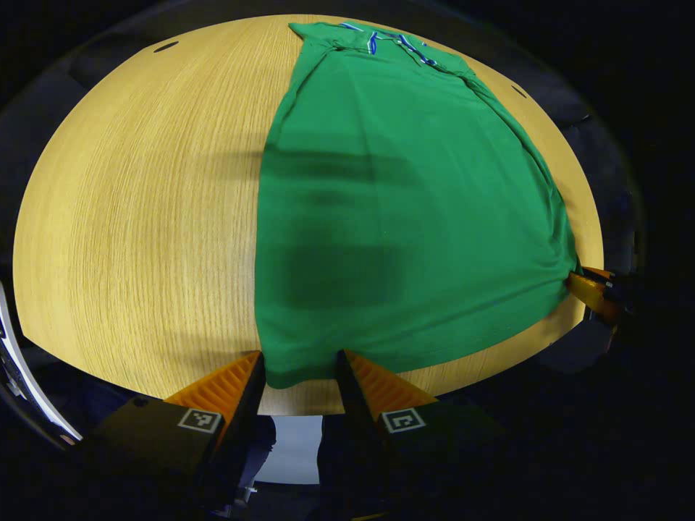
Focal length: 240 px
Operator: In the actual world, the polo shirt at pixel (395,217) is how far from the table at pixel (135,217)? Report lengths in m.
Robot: The 3D distance between the polo shirt at pixel (395,217) and the table at pixel (135,217) comes to 0.173m.
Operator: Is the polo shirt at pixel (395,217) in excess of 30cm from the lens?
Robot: No
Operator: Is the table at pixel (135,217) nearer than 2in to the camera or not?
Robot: No
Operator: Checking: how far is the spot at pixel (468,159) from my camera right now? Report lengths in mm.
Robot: The spot at pixel (468,159) lies at roughly 158mm from the camera.
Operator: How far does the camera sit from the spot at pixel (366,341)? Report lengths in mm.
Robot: In this image, the depth of the spot at pixel (366,341) is roughly 130mm.
